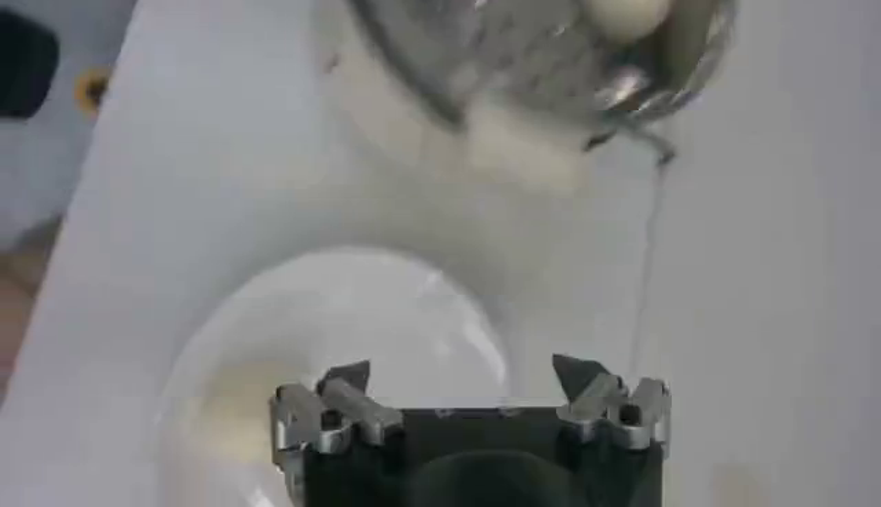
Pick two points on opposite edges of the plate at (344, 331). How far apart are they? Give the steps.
Physical size ~ 28.2 cm
Edge pixels: (163, 444), (468, 295)
Apparent size = sqrt((468 - 163)**2 + (444 - 295)**2) = 339 px
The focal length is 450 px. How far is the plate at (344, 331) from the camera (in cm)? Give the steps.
Distance from the camera = focal length * physical size / apparent size = 450 * 28.2 / 339 = 37.4 cm
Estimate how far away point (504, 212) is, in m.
0.499
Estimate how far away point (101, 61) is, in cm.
75.8
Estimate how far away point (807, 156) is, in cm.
44.4
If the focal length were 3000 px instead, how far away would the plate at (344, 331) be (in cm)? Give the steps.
Distance from the camera = focal length * physical size / apparent size = 3000 * 28.2 / 339 = 249.6 cm
